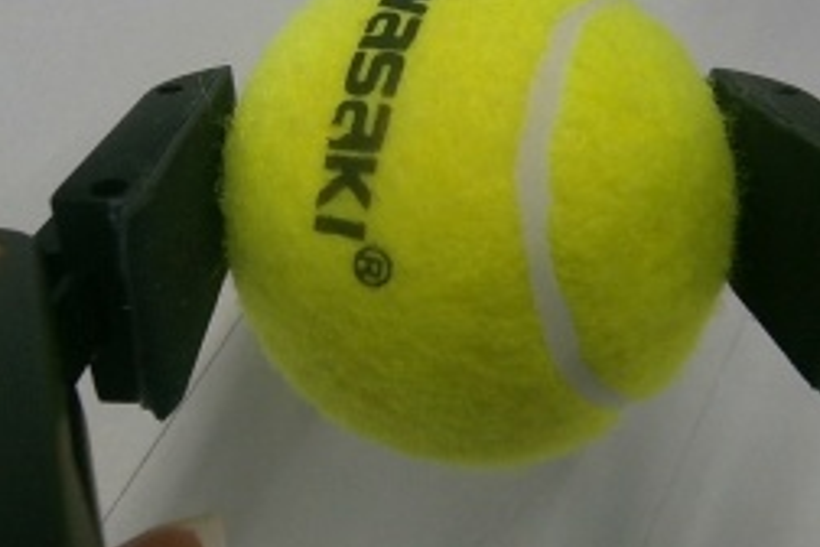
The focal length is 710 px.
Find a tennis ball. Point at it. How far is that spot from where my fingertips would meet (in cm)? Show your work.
Where the fingertips would meet: at (454, 148), depth ≈ 10.8 cm
Tennis ball: at (476, 183), depth ≈ 7.5 cm
Ahead = object depth − fingertip depth = 7.5 − 10.8 = -3.3 cm
Right of the fingertips ≈ 0.1 cm
Down from the fingertips ≈ 0.5 cm
Distance = √(ahead² + right² + down²) = √((-3.3)² + 0.1² + 0.5²) = 3.3 cm
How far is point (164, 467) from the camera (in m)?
0.129
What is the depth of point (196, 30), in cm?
15.1
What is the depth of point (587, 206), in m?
0.075
